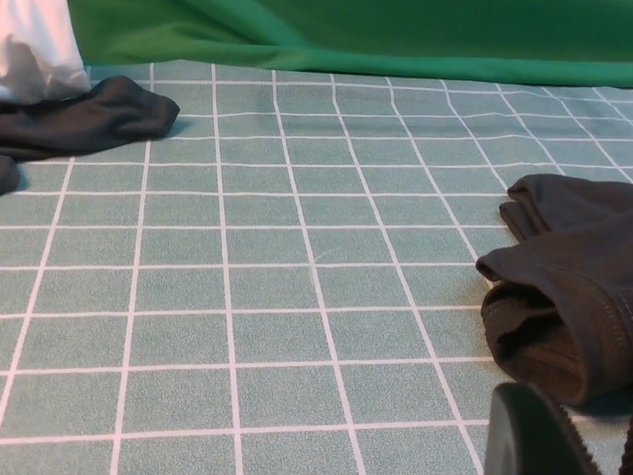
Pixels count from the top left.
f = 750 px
the spot at (x=130, y=163) vs the spot at (x=164, y=62), which is further away
The spot at (x=164, y=62).

camera to the spot at (x=492, y=138) distance pls
[millimeters]
568 mm.

What's the distance from my viewpoint to the spot at (x=519, y=187) (millimeters)?
493 mm.

Need the farther of the spot at (x=457, y=66) and the spot at (x=139, y=205) from the camera.
The spot at (x=457, y=66).

Does the gap between the lens and the spot at (x=56, y=423) exceed 540 mm? Answer yes or no.
No.

